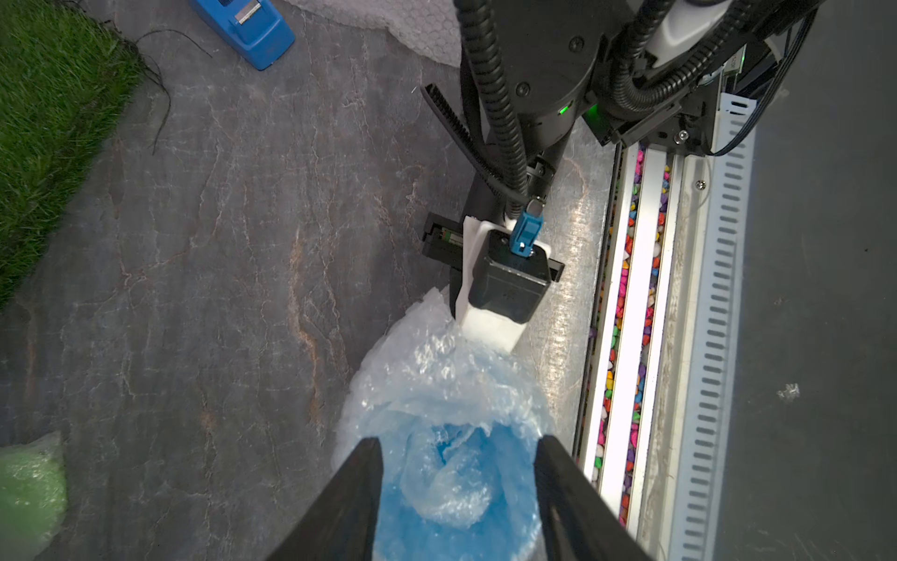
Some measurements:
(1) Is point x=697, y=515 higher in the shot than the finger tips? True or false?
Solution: False.
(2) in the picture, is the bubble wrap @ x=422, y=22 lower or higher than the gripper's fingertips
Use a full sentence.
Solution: In the picture, the bubble wrap @ x=422, y=22 appears higher than the gripper's fingertips.
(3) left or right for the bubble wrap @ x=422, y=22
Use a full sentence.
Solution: The bubble wrap @ x=422, y=22 lies to the gripper's left.
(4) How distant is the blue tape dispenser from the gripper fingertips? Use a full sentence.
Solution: The distance separating the blue tape dispenser from the fingertips is 15.1 in.
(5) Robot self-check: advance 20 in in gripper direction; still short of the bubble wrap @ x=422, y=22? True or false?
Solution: False
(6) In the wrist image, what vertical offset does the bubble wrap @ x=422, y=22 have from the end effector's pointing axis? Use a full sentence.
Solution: Viewed through the wrist-mounted camera, the bubble wrap @ x=422, y=22 is displaced vertically from the gripper's boresight by 6.4 in up.
